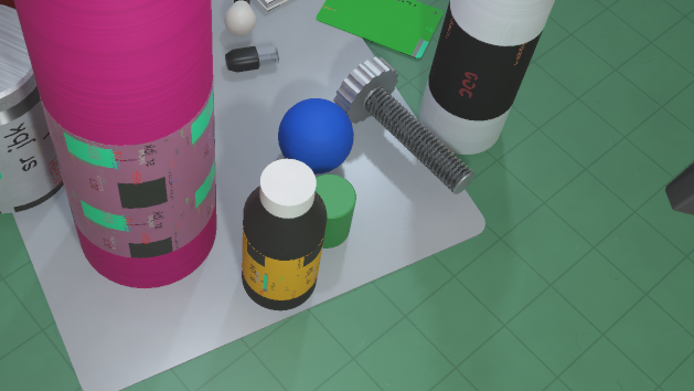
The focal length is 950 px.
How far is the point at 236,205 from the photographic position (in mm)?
626

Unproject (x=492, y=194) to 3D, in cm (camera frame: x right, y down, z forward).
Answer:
(9.9, 0.0, 65.4)

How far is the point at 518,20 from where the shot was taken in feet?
1.810

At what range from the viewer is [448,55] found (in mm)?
600

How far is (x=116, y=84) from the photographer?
41.8cm

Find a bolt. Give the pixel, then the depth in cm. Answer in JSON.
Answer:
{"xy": [378, 104], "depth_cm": 64.5}

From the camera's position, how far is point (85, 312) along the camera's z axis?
0.575m

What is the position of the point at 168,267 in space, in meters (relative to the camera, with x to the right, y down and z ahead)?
(-0.108, 0.044, 0.572)

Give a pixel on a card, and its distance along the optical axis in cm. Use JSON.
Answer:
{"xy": [380, 16], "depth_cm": 72.7}

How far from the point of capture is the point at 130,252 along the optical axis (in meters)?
0.548

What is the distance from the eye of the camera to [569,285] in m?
0.622

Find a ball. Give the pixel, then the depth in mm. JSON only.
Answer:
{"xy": [316, 135], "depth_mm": 606}

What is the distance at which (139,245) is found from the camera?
0.542 m
